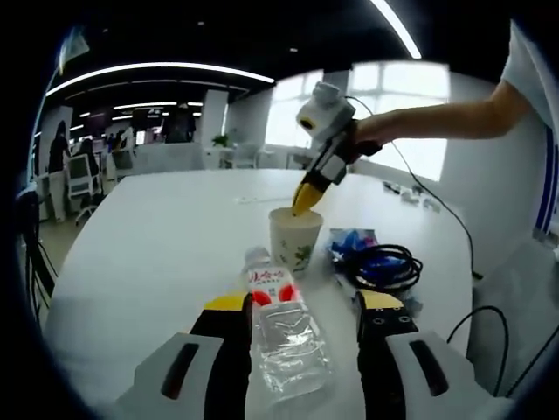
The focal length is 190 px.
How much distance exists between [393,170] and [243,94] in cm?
492.3

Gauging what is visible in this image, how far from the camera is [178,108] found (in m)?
1.830

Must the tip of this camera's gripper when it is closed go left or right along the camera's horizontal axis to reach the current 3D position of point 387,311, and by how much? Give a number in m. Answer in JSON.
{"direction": "right", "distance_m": 0.050}

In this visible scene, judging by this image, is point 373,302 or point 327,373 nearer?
point 373,302

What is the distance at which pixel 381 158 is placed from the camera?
237.3 cm

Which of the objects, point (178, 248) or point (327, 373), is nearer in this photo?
point (327, 373)

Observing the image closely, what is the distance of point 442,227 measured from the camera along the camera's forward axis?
1.881ft

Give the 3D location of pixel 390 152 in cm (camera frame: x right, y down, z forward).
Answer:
(129.6, -88.1, 224.8)

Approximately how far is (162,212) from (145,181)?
0.409 metres

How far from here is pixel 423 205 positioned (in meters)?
0.944

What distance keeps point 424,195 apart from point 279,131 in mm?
3342

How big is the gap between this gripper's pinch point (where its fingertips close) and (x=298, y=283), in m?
0.115

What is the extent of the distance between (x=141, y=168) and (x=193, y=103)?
514.9 centimetres

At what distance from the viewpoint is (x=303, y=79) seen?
10.175 feet

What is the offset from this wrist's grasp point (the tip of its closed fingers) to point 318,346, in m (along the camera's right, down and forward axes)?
(0.017, 0.040, -0.019)

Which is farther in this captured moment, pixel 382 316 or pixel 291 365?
pixel 291 365

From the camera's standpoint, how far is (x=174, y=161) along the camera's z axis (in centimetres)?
85.6

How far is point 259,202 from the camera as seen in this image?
0.519 m

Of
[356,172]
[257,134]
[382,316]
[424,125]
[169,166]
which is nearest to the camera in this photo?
[382,316]

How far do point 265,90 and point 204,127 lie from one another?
76.95 inches

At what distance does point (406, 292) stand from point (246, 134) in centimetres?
518.2

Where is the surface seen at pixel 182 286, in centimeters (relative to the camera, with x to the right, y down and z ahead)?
(-14.0, 8.6, 18.3)

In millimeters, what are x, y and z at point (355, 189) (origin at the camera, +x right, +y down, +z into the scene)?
(309, -144, 962)

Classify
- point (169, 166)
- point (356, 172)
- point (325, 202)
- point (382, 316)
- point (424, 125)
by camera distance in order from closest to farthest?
1. point (382, 316)
2. point (424, 125)
3. point (325, 202)
4. point (169, 166)
5. point (356, 172)

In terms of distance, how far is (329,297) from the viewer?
0.215 metres

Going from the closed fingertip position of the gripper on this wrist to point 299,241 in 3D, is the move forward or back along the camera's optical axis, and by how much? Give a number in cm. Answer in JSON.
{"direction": "forward", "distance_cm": 9.6}

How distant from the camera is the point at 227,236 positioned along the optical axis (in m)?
0.316
